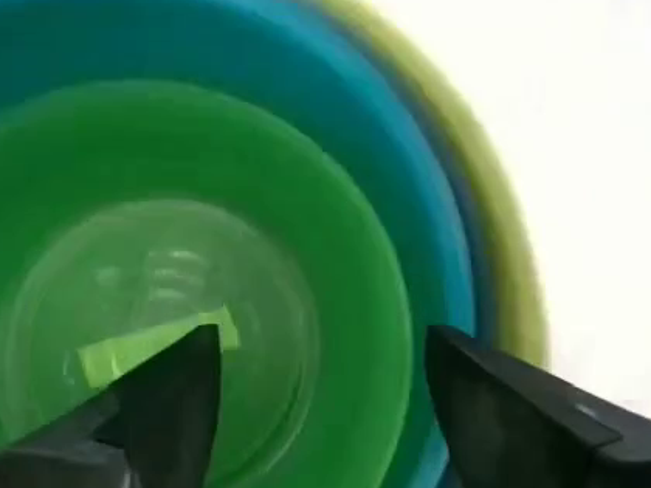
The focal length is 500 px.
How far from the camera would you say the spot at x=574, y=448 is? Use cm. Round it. 6
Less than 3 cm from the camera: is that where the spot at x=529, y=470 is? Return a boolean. False
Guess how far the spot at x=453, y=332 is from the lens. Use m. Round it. 0.10
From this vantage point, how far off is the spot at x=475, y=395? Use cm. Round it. 9
